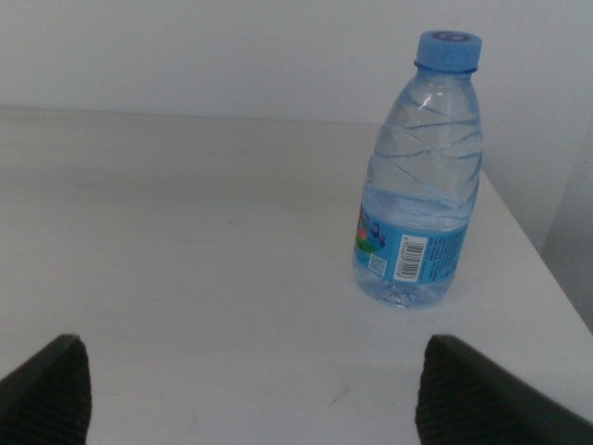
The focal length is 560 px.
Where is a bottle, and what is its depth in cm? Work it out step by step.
Pixel: (424, 162)
Endpoints: (392, 305), (456, 33)
Size in the image = √((456 - 392)² + (305 - 33)²) = 279 px
True size ≈ 16.5 cm
Depth = focal length · true size / size in the image = 560 · 16.5 / 279 = 33.1 cm
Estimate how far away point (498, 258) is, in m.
0.41
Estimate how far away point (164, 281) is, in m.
0.38
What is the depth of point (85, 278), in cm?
38.2
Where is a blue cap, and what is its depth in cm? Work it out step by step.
Pixel: (449, 48)
Endpoints: (420, 47), (478, 55)
Size in the image = √((478 - 420)² + (55 - 47)²) = 59 px
True size ≈ 2.9 cm
Depth = focal length · true size / size in the image = 560 · 2.9 / 59 = 27.5 cm
